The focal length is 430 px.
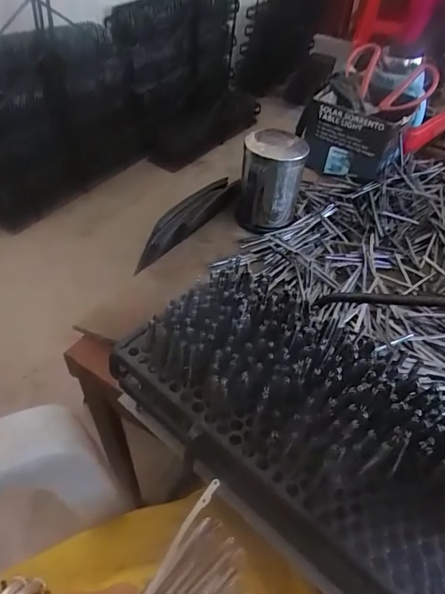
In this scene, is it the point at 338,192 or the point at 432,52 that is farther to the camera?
the point at 432,52

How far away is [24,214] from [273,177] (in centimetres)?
107.6

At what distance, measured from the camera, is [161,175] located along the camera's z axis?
4.900 ft

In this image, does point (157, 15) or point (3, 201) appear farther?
point (3, 201)

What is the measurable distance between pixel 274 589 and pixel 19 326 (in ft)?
3.402

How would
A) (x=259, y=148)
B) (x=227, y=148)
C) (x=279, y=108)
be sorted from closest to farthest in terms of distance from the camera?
(x=259, y=148) < (x=227, y=148) < (x=279, y=108)

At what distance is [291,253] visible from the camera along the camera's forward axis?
52.9 centimetres

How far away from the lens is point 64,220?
1406 mm

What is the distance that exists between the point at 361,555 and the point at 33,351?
111.4 centimetres

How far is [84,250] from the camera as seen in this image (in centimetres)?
122.2

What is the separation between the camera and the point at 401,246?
22.17 inches

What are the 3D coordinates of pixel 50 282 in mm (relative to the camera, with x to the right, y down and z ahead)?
(-460, -38, 1160)

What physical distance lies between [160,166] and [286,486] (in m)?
1.400

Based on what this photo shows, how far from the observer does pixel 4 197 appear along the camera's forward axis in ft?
4.162

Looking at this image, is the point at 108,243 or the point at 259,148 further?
the point at 108,243

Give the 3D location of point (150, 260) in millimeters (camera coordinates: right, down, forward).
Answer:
(-86, -44, 519)

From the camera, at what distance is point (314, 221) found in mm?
574

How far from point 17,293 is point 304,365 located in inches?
41.20

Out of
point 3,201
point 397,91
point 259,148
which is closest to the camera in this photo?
point 259,148

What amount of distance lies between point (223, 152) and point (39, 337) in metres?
0.866

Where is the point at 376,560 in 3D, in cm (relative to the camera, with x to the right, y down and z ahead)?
(8.7, 14.8, 24.4)

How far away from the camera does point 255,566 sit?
0.335 m

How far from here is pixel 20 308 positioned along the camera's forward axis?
1161 millimetres
